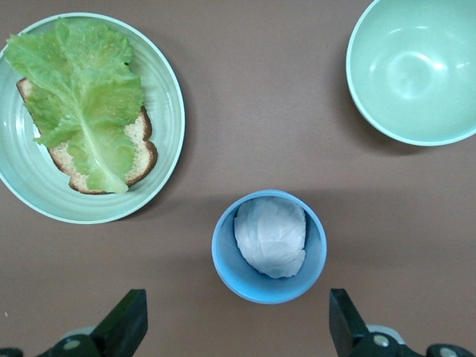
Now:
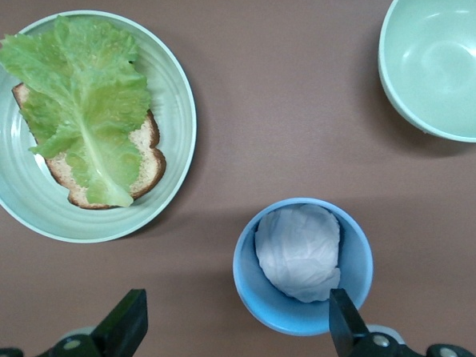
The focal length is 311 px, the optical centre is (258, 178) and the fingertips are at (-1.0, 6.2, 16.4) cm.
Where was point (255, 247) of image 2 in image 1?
[234, 230]
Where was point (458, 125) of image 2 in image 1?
[415, 128]
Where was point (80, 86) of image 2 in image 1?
[80, 84]
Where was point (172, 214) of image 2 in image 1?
[163, 199]
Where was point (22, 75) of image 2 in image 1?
[26, 73]
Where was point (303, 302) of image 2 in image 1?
[272, 278]
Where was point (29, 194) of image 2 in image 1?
[33, 179]
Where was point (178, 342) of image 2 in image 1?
[168, 312]
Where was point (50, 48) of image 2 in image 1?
[51, 46]
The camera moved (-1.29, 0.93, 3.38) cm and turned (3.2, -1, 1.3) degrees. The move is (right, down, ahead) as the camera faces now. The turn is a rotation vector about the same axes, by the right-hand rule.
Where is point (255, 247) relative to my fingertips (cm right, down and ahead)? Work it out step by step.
In image 1: (234, 230)
Lens distortion: small
Corrected for the turn = (234, 230) rotated by (-3.2, 1, -1.3) degrees = (241, 248)
Parallax in x = 241 - 255 = -14 px
Pixels from centre = 241 - 258 = -17 px
Depth = (focal length * move right - pixels from centre * move ahead) / parallax = (311 * (-1.29) - (-17) * 3.38) / (-14) = (-401.19 - (-57.46)) / (-14) = -343.73 / (-14) = 24.6 cm
Right of the camera = (x - centre x) * depth / focal length = (255 - 258) * 24.6 / 311 = -0.2 cm
Down from the camera = (y - centre y) * depth / focal length = (247 - 178) * 24.6 / 311 = 5.5 cm
From the fingertips = (right, down, depth) - fingertips = (-0.2, 5.5, 24.6) - (-1.0, 6.2, 16.4) = (0.8, -0.7, 8.2) cm
Between the fingers? no
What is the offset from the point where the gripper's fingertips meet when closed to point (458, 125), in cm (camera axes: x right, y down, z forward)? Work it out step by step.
In image 1: (415, 128)
Lens distortion: small
Corrected for the turn = (415, 128) rotated by (-3.2, 1, -1.3) degrees = (420, 142)
Parallax in x = 420 - 458 = -38 px
Pixels from centre = 420 - 258 = 162 px
Depth = (focal length * move right - pixels from centre * move ahead) / parallax = (311 * (-1.29) - 162 * 3.38) / (-38) = (-401.19 - 547.56) / (-38) = -948.75 / (-38) = 25.0 cm
Right of the camera ~ 16.2 cm
Down from the camera ~ -4.4 cm
From the fingertips = (right, down, depth) - fingertips = (16.2, -4.4, 25.0) - (-1.0, 6.2, 16.4) = (17.2, -10.6, 8.6) cm
Between the fingers? no
